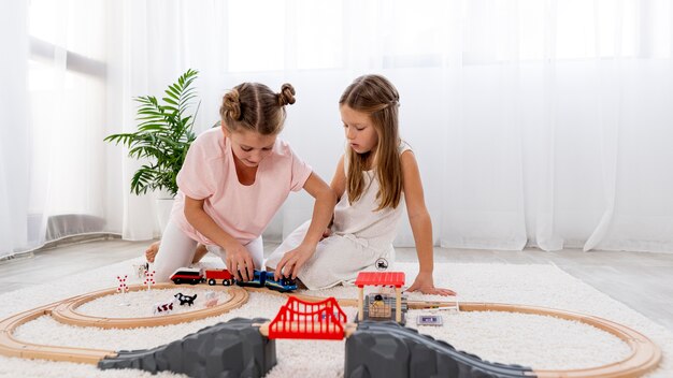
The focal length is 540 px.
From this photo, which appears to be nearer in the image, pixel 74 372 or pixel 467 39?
pixel 74 372

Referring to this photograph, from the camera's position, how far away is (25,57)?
256cm

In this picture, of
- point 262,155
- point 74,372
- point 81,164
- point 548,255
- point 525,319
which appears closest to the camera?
point 74,372

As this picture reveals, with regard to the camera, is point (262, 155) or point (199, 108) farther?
point (199, 108)

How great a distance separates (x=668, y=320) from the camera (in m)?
1.38

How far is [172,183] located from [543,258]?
6.15 feet

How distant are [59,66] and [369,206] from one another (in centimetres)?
199

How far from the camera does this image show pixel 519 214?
111 inches

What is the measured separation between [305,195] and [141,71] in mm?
1287

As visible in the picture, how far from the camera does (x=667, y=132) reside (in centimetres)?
277

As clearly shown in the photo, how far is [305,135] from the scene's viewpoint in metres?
3.08

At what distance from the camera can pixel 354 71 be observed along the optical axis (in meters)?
3.00

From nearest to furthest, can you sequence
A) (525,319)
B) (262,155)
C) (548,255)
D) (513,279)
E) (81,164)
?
(525,319) < (262,155) < (513,279) < (548,255) < (81,164)

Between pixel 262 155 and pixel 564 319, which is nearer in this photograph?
pixel 564 319

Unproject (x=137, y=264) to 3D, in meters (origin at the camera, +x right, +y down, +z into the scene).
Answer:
(-0.81, 0.31, 2.19)

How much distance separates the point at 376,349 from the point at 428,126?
2.22 metres

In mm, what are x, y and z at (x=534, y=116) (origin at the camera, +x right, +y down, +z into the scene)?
(1059, -387, 2891)

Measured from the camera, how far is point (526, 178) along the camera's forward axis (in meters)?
2.89

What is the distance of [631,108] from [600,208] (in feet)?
1.77

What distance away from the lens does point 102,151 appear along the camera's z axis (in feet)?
11.0

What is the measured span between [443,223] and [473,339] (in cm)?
176

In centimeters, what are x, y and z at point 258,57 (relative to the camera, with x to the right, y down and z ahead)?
(-46, -78, 322)

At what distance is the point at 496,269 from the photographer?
2127 mm
